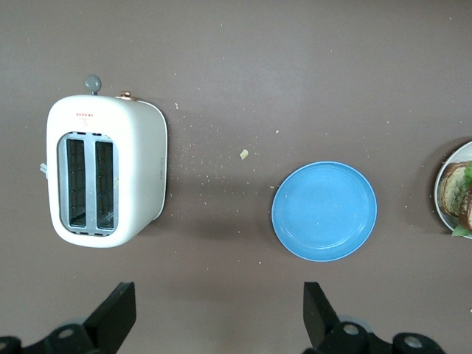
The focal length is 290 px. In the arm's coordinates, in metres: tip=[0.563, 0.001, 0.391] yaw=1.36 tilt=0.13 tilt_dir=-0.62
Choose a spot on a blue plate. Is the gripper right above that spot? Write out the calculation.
Blue plate: pixel (325, 203)
Going straight down, the gripper lands at: (243, 168)
Offset right in the image ≈ 0.157 m
Offset up in the image ≈ -0.069 m
Image right, in the arm's axes = (cos(yaw), sin(yaw)) = (cos(1.36), sin(1.36)) = (0.209, 0.978)
Image up, in the arm's axes = (-sin(yaw), cos(yaw)) = (-0.978, 0.209)
Move = offset right × image right + offset up × image up = 0.157 × (0.209, 0.978) + (-0.069) × (-0.978, 0.209) = (0.100, 0.139) m
New position = tip + move = (0.563, 0.001) + (0.100, 0.139) = (0.663, 0.140) m
Length of the move = √(0.100² + 0.139²) = 0.171 m
Lined up (within 0.02 m)? 0.171 ≥ 0.02, so no
